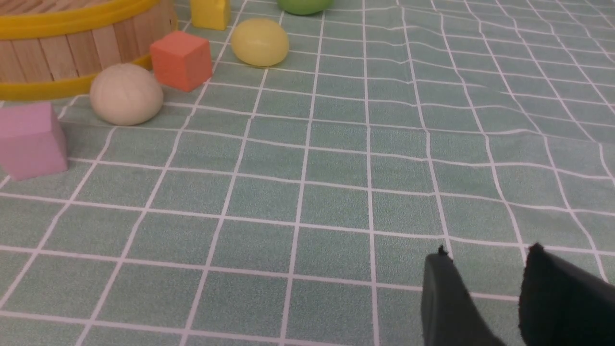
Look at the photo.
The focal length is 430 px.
Of the point at 176,276 and the point at 152,96, the camera is closer to the point at 176,276.
Seen from the camera, of the point at 498,29 and the point at 491,182 the further one is the point at 498,29.
The camera is separated from the point at 100,74 by 321 mm.
Comparing how far the point at 457,58 and the point at 359,223 are from the camera, the nearer is the point at 359,223.
